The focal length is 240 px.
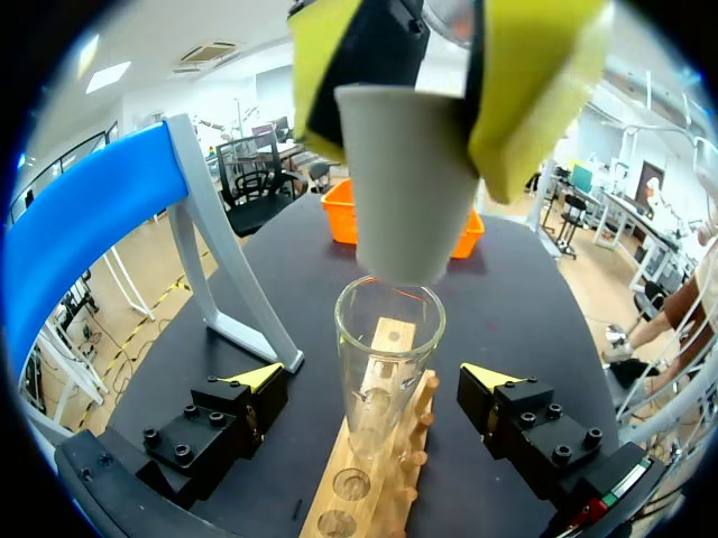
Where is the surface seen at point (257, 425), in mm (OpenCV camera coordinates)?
(-43, 56, 72)

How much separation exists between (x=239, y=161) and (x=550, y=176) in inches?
103.10

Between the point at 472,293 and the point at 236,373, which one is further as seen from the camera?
the point at 472,293

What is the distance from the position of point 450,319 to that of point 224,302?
33.6cm

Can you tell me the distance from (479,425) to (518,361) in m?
0.23

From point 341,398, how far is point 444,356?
0.13 metres

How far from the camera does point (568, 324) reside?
0.951 feet

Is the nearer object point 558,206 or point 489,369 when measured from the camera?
point 489,369

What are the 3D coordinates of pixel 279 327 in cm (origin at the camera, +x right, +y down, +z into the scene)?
(-8.5, 4.6, 21.1)

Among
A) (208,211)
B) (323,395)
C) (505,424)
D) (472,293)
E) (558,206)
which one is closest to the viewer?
(505,424)

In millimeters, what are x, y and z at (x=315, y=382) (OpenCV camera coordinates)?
(-58, 112, 236)

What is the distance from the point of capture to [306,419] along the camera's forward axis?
20.2 centimetres

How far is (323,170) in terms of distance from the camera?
1939 millimetres

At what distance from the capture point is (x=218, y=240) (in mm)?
140

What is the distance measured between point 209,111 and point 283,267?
2.63 meters

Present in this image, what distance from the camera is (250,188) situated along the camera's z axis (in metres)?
1.44

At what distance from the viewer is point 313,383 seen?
0.23 m

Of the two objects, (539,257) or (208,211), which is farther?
(539,257)

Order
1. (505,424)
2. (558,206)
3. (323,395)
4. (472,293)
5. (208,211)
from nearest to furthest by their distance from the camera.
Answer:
(505,424)
(208,211)
(323,395)
(472,293)
(558,206)

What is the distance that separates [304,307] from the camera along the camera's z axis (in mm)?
321

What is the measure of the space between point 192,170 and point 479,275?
1.361 feet

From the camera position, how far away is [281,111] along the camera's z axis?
14.229 ft

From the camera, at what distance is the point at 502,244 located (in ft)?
1.54
